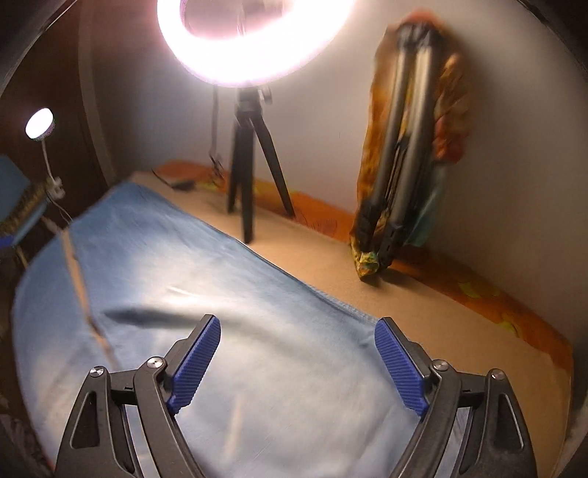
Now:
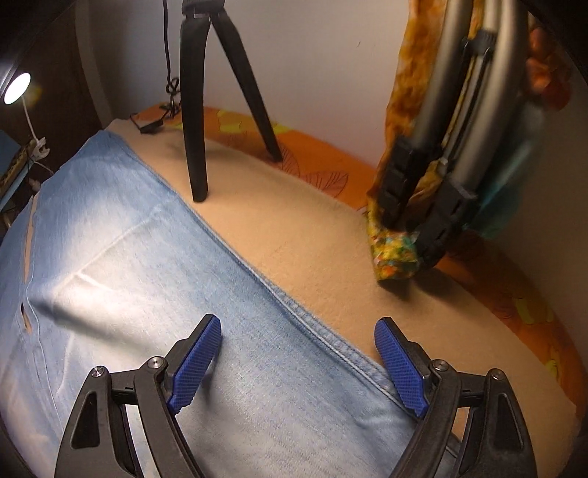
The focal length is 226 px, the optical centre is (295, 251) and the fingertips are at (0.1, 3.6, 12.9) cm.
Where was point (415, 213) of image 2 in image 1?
[378, 240]
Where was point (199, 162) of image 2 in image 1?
[249, 218]
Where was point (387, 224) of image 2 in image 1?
[363, 249]
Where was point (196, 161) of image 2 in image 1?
[246, 218]
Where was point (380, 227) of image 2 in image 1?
[358, 251]
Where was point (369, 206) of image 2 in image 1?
[351, 240]
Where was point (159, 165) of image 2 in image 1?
[205, 218]
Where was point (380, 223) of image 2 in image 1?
[358, 249]
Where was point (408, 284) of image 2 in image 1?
[377, 278]
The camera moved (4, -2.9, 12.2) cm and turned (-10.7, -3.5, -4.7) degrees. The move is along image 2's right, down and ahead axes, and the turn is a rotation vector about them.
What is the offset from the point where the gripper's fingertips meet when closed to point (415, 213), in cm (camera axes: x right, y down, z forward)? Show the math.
In image 1: (378, 240)
Lens distortion: too large to triangulate
Depth by eye ≈ 13.8 cm
Right of the camera ≈ 8.3 cm
Down from the camera ≈ -2.6 cm
From the fingertips = (right, down, depth) - fingertips = (8.3, -2.6, 13.8) - (0.1, 3.6, 12.9) = (8.2, -6.2, 0.9) cm
Between the fingers? no
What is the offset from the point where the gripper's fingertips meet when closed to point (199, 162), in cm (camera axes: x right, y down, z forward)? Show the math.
In image 1: (249, 218)
Lens distortion: too large to triangulate
Depth by eye ≈ 16.2 cm
Right of the camera ≈ -7.8 cm
Down from the camera ≈ -7.3 cm
From the fingertips = (right, down, depth) - fingertips = (-7.8, -7.3, 16.2) - (0.1, 3.6, 12.9) = (-7.9, -10.9, 3.3) cm
Between the fingers? no
